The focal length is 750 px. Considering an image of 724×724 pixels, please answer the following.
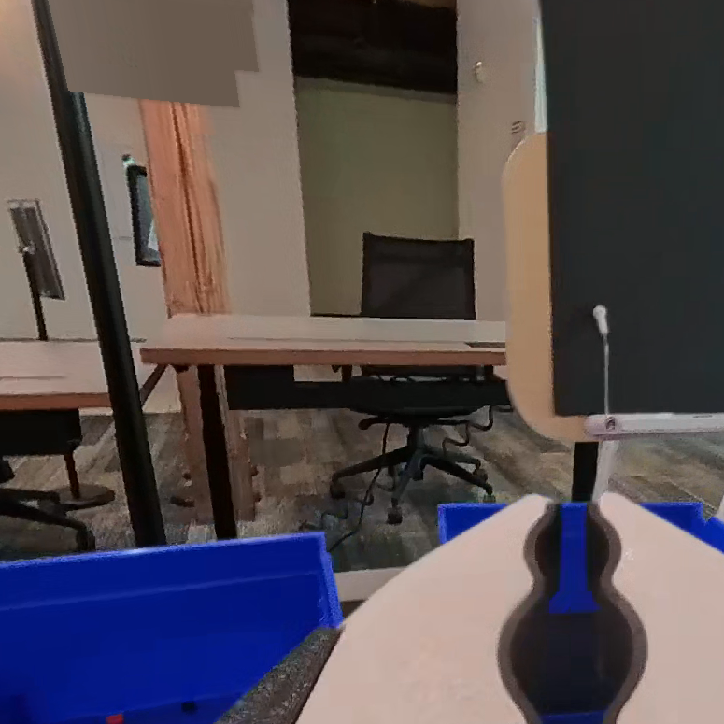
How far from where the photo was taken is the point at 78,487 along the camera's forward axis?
317.5 centimetres

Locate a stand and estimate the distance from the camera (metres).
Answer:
(688,123), 0.629 metres

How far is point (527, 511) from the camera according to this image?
117 millimetres

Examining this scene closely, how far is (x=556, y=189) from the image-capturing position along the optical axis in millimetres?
613

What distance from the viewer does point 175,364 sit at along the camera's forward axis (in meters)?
1.750

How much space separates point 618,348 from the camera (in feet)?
1.971
